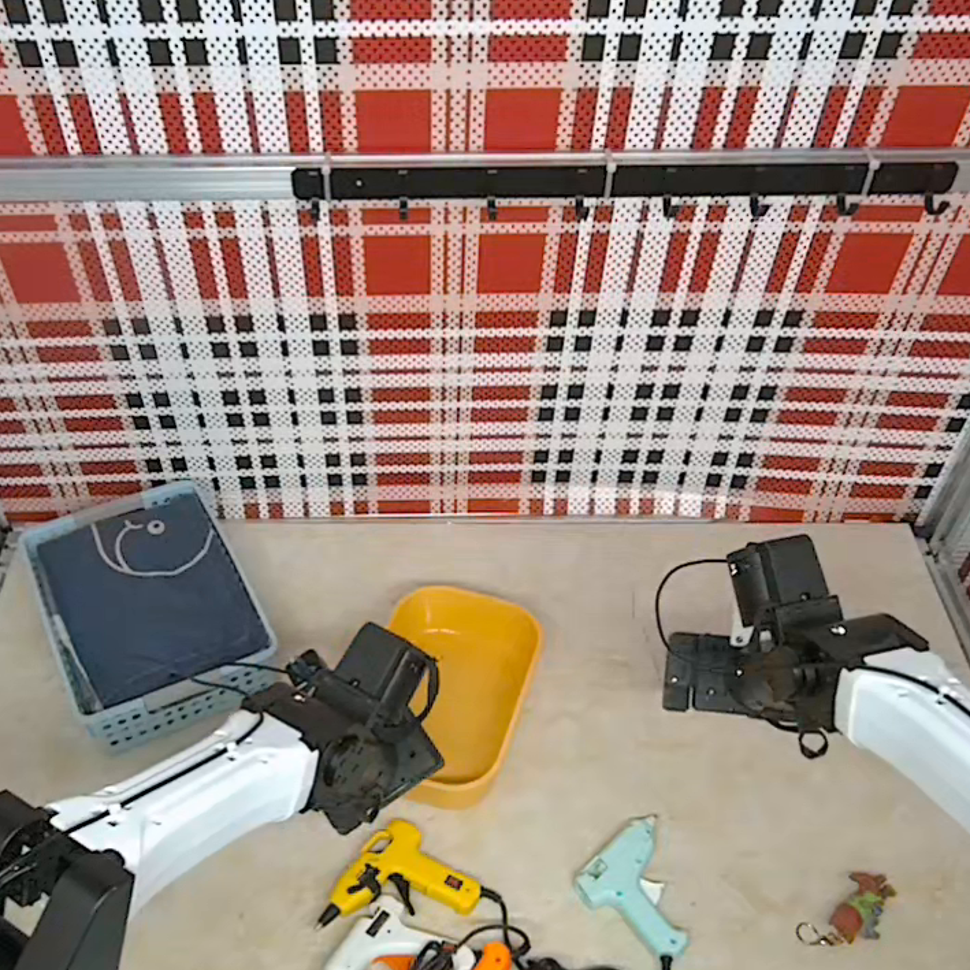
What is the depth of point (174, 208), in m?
0.962
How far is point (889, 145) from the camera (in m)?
0.912
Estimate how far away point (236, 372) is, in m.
1.119
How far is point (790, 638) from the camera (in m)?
0.685
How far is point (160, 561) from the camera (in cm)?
109.8
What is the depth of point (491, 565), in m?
1.208
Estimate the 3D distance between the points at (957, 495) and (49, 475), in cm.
110.1
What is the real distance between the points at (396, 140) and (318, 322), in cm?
22.1
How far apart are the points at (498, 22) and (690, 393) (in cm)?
46.2
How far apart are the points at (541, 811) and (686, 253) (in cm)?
57.6
